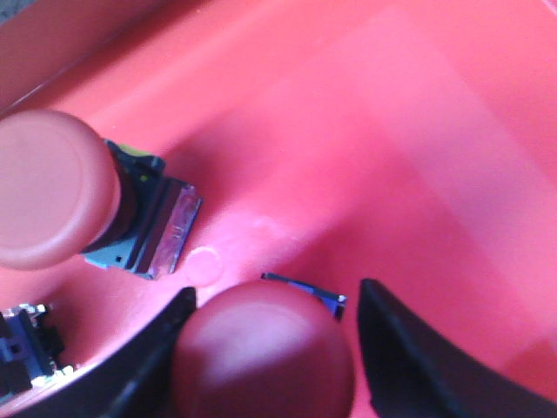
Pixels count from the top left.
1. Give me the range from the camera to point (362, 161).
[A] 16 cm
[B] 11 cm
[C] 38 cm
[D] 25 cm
[A]
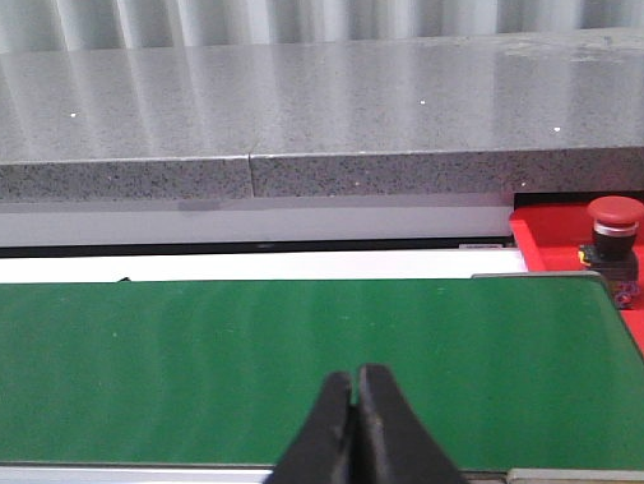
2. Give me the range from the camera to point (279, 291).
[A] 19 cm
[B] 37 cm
[B]
